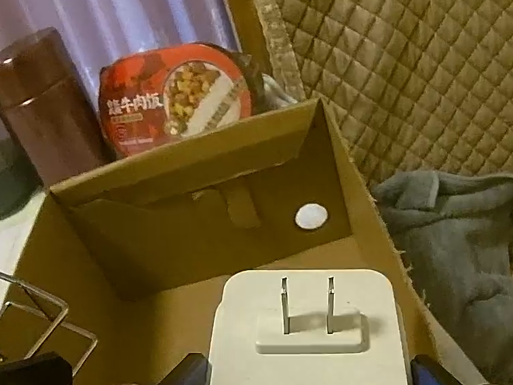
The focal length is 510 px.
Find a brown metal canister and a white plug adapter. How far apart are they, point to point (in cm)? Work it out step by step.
Brown metal canister: pixel (33, 84), depth ≈ 49.2 cm
White plug adapter: pixel (309, 360), depth ≈ 12.5 cm
Gap across the image ≈ 37.2 cm
Depth gap = 49.2 − 12.5 = 36.7 cm
Total distance = √(gap across the image² + depth gap²) = √(37.2² + 36.7²) = 52.3 cm
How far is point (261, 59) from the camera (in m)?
0.61
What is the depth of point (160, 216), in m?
0.36
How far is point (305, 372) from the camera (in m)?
0.12
